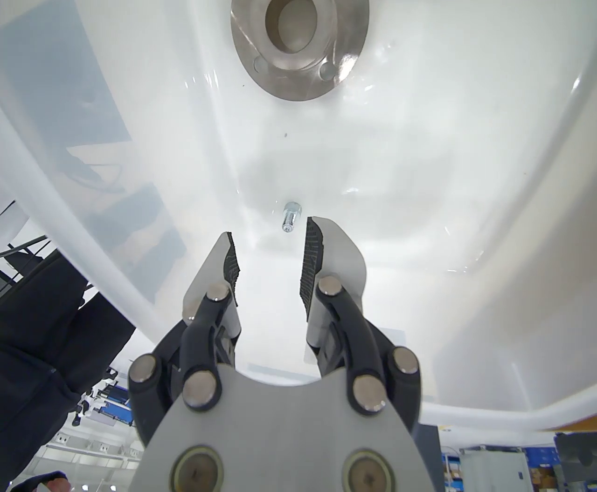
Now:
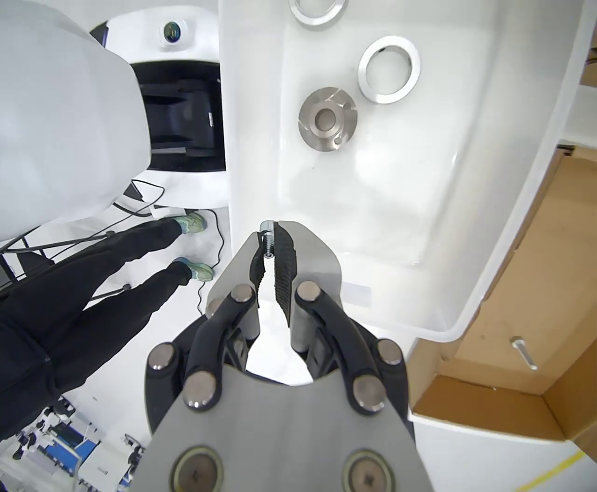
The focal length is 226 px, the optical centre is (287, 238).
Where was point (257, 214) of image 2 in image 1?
[209, 223]
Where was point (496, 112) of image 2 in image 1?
out of view
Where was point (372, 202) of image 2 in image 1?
[400, 186]
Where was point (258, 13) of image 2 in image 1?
out of view
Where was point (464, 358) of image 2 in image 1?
hidden
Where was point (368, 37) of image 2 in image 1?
out of view
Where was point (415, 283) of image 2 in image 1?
[460, 289]
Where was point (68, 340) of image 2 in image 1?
[70, 345]
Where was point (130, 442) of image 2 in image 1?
hidden
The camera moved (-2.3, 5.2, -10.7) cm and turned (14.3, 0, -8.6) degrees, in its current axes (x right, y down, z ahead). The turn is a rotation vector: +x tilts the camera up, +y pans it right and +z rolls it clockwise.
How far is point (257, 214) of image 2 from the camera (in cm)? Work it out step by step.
Same point in image 1: (209, 223)
Lens distortion: small
With the camera's turn undone = (209, 223) rotated by (-14.3, 0, 8.6) degrees = (207, 268)
Parallax in y = 268 - 214 = 54 px
Pixels from centre = 268 - 238 = 30 px
Depth = (focal length * move down - pixels from centre * move ahead) / parallax = (226 * 5.2 - 30 * (-10.7)) / 54 = (1175.2 - (-321)) / 54 = 1496.2 / 54 = 27.7 cm
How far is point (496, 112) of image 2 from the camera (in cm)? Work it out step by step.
Same point in image 1: out of view, so can't triangulate
Estimated depth: about 17.7 cm
